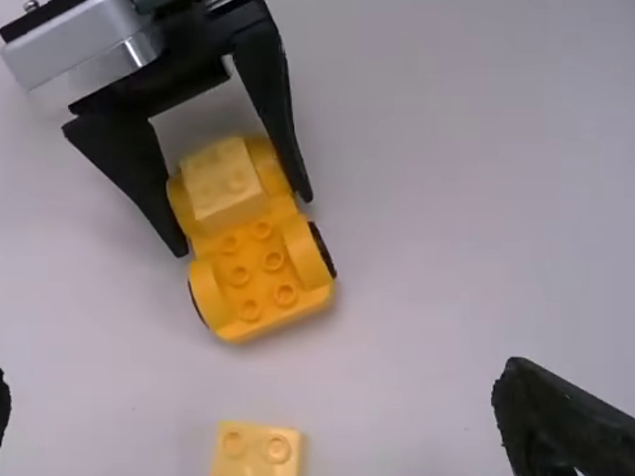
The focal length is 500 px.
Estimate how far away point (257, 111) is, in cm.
21.1
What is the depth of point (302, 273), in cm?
20.8
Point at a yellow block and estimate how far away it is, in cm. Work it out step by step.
Position in the image: (256, 462)
Edge pixels: (213, 464), (299, 467)
Span in the image = sqrt((299 - 213)^2 + (467 - 464)^2) = 86 px
Physical span ≈ 3.2 cm
Distance from the camera = focal length * physical span / span in the image = 500 * 3.2 / 86 = 18.6 cm
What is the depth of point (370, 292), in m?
0.222
